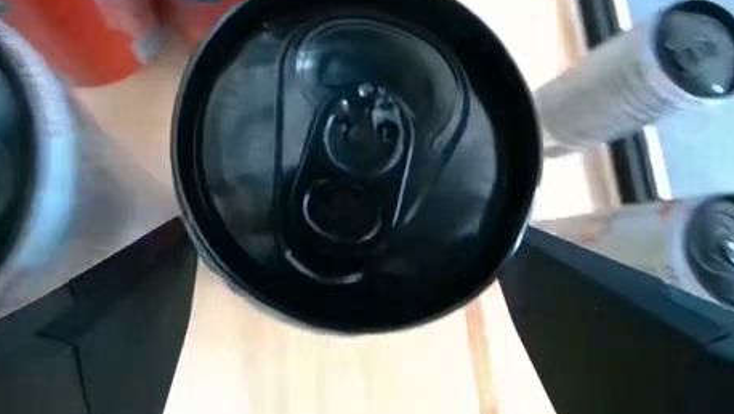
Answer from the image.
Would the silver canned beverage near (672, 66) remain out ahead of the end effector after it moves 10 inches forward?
No.
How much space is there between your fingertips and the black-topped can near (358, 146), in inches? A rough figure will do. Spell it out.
One inch.
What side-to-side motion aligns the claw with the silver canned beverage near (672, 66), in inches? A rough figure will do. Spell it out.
Right by seven inches.
